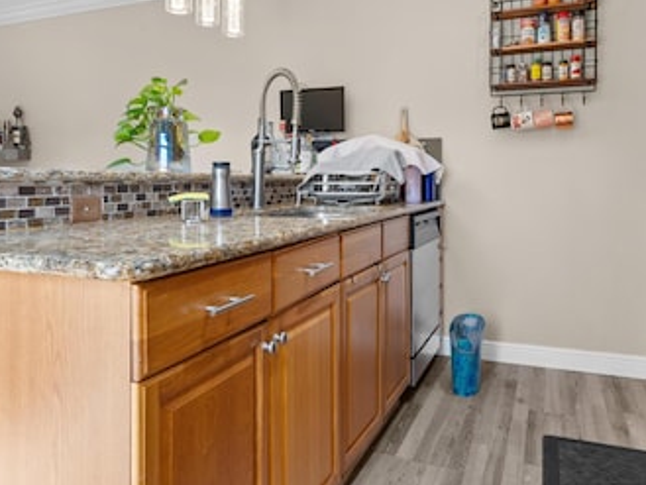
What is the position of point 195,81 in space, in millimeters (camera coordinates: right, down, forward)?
(-970, -1238, 3905)

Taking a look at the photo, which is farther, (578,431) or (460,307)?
(460,307)

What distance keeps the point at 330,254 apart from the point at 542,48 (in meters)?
1.97

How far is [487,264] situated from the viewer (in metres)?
3.08

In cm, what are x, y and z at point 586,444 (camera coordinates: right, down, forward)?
(105, 79, 215)

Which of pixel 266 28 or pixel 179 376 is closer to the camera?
pixel 179 376

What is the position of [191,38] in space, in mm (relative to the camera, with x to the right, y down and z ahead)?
(-1004, -1571, 3883)

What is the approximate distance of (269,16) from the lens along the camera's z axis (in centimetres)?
353

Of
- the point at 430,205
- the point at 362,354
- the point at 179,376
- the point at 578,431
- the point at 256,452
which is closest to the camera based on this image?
the point at 179,376

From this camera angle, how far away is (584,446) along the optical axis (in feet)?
7.02

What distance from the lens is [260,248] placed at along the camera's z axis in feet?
3.89

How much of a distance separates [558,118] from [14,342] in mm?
2685

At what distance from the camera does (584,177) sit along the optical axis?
9.24 feet

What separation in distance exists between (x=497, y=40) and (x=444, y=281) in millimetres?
1449

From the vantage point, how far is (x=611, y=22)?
265 centimetres

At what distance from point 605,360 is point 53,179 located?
2798 mm

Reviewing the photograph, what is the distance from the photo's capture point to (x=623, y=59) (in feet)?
8.72

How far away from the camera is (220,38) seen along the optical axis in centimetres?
377

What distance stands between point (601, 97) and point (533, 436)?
1778 mm

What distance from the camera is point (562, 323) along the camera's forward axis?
2.96 meters

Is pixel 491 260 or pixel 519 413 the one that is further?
pixel 491 260

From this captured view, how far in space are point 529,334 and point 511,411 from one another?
0.69 metres

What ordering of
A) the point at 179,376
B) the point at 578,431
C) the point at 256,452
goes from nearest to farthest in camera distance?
1. the point at 179,376
2. the point at 256,452
3. the point at 578,431
